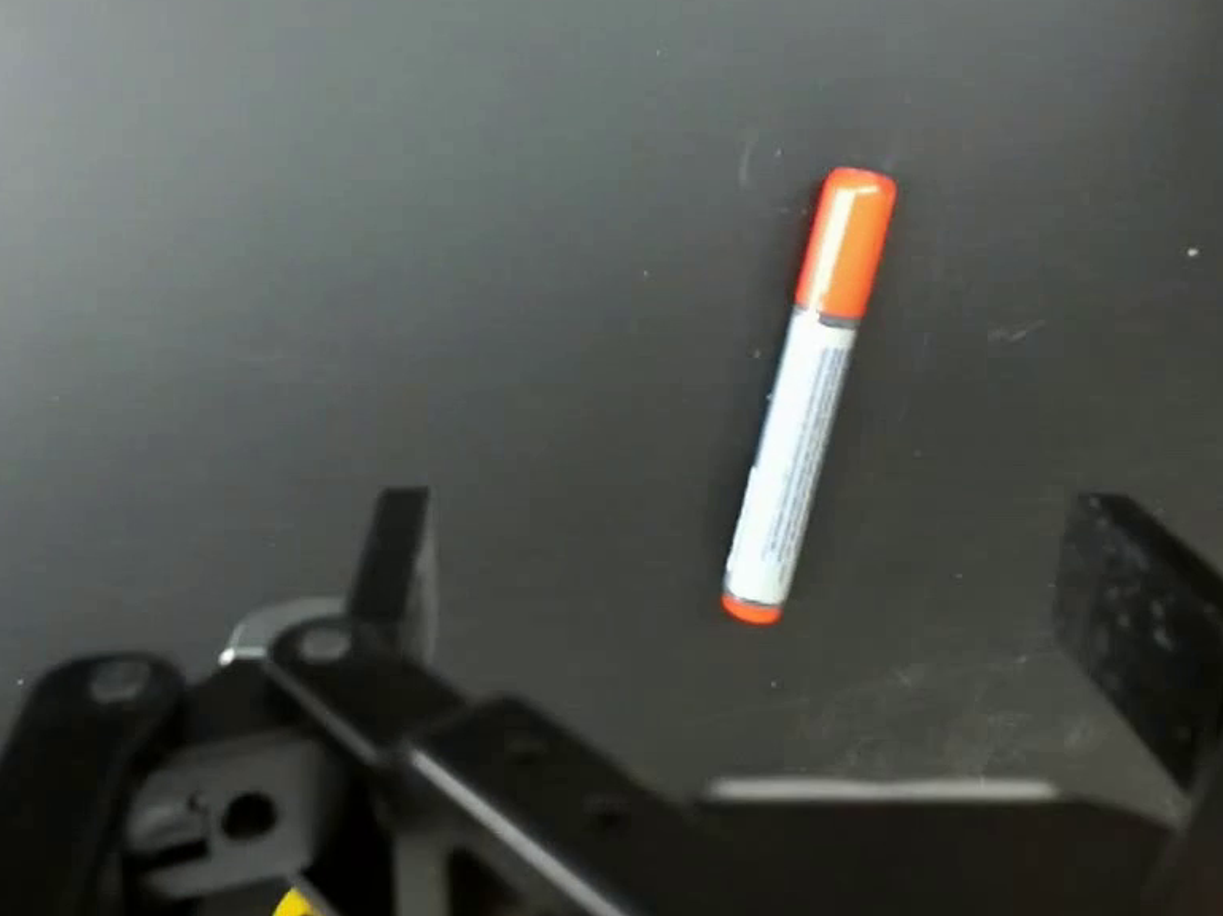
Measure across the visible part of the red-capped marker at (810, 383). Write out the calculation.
Physical size ~ 13.6 cm
Edge pixels: (750, 622), (864, 170)
Apparent size = sqrt((864 - 750)**2 + (622 - 170)**2) = 466 px
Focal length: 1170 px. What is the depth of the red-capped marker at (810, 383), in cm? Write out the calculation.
Distance from the camera = focal length * physical size / apparent size = 1170 * 13.6 / 466 = 34.1 cm
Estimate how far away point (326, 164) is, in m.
0.305
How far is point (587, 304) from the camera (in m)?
0.320
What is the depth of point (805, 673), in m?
0.363
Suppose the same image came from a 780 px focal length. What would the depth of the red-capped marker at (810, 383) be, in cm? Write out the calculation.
Distance from the camera = focal length * physical size / apparent size = 780 * 13.6 / 466 = 22.8 cm
